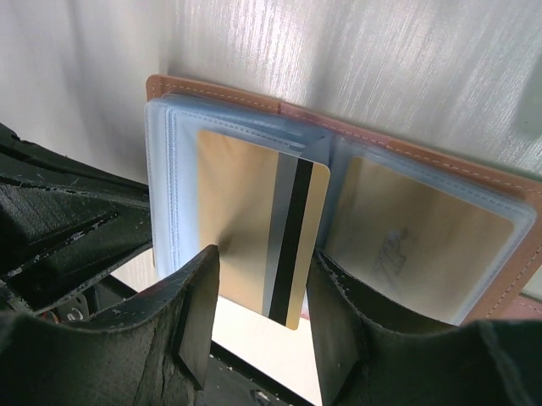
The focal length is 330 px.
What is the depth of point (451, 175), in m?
0.11
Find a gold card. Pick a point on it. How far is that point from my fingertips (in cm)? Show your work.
Where the fingertips would meet: pixel (262, 250), depth: about 14.9 cm
Gold card: pixel (420, 244), depth: about 12.0 cm
Forward = object depth - fingertip depth = 12.0 - 14.9 = -2.9 cm
Right of the fingertips: about 5.8 cm
Down from the fingertips: about -0.6 cm
Straight-line distance = sqrt(forward^2 + right^2 + down^2) = sqrt((-2.9)^2 + 5.8^2 + (-0.6)^2) = 6.5 cm
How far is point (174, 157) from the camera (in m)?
0.13
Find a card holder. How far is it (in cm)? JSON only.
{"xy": [520, 261], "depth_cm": 10.9}
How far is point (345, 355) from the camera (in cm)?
7.5
